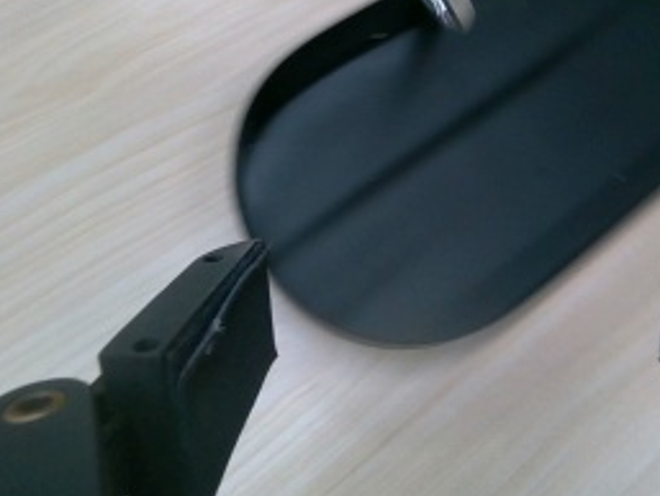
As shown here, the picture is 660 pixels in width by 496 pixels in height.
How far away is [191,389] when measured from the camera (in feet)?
0.23

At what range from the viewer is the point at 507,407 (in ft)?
0.80

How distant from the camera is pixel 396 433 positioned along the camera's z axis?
9.46 inches

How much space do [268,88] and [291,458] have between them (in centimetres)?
16.2

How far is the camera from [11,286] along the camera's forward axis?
259 millimetres

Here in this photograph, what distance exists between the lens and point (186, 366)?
0.230 ft

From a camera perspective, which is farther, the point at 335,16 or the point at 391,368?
the point at 335,16

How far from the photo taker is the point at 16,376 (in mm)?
249

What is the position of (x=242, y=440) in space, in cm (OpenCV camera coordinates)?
(-3.5, 8.0, 24.1)

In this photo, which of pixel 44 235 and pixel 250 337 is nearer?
pixel 250 337

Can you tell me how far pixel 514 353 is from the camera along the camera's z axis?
0.815 ft

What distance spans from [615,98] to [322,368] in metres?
0.21

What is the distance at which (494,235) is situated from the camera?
0.26 m

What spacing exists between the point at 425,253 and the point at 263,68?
12.5cm

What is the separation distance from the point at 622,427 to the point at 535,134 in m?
0.15

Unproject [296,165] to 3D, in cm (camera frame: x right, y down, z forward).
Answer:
(-1.5, -3.9, 27.1)

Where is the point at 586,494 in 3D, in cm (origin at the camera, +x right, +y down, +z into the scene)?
(11.3, 10.9, 23.2)

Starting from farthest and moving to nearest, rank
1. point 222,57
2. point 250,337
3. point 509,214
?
point 222,57
point 509,214
point 250,337

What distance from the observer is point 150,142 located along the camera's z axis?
27.7 centimetres

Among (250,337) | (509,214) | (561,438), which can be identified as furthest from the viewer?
(509,214)

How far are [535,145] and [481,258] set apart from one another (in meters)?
0.07

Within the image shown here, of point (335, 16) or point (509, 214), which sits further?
point (335, 16)

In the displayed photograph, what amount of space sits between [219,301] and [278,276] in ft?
0.58
